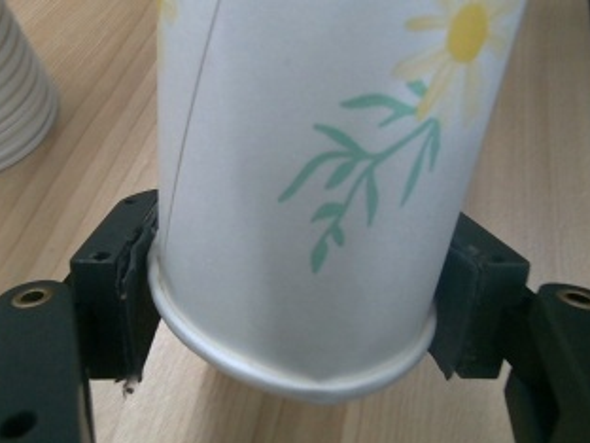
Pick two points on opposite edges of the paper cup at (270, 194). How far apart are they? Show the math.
Physical size ≈ 5.0 cm
Edges: (160, 190), (461, 203)
Size in pixels = √((461 - 160)² + (203 - 190)²) = 301 px
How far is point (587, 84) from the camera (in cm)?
19.4
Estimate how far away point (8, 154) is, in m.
0.17
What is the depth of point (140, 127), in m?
0.18
